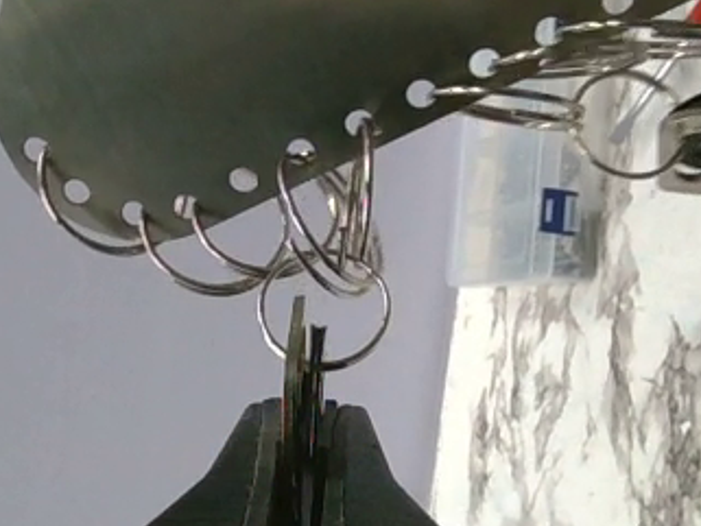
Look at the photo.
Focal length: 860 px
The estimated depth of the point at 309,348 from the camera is 12.3 cm.
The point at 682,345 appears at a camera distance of 43.8 cm.
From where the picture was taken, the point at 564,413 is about 53.7 cm away.
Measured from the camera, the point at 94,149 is 13.9 cm away.
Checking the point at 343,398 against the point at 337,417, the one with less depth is the point at 337,417.
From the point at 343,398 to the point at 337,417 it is 59.4 cm.
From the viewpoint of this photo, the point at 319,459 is 11.5 cm away.
